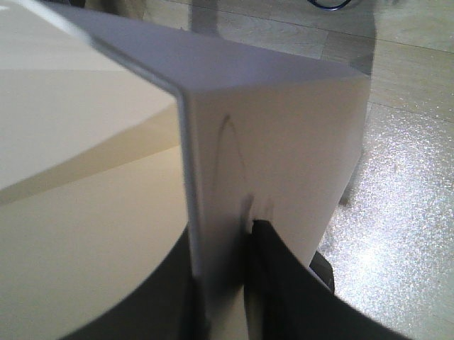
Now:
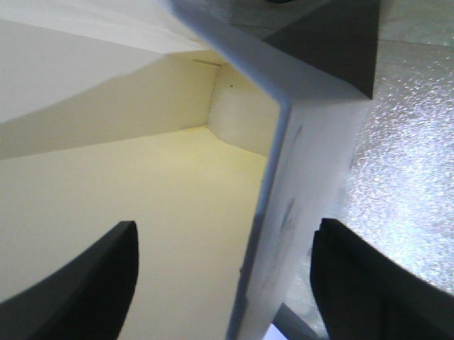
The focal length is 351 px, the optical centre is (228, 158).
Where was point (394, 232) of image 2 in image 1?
[402, 189]
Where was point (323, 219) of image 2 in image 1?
on the gripper
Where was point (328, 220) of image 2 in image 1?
on the gripper
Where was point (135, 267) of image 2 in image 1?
on the gripper
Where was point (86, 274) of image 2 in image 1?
on the gripper
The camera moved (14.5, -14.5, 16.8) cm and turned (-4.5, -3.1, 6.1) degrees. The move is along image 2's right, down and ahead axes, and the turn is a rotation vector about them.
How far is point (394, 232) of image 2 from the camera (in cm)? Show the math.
Same point in image 1: (402, 189)
Lens distortion: small
Without the rotation = (402, 189) rotated by (4.5, 3.1, -6.1) degrees = (427, 142)
Disparity in y = 142 − 232 = -90 px
Pixels from centre = 142 − 158 = -16 px
Depth = (focal length × move down − pixels from centre × move ahead) / disparity = (351 × (-14.5) − (-16) × 16.8) / (-90) = (-5089.5 − (-268.8)) / (-90) = -4820.7 / (-90) = 53.6 cm
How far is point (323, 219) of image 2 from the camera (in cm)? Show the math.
Same point in image 1: it moves with the camera, so can't triangulate
Depth by eye ≈ 11.9 cm
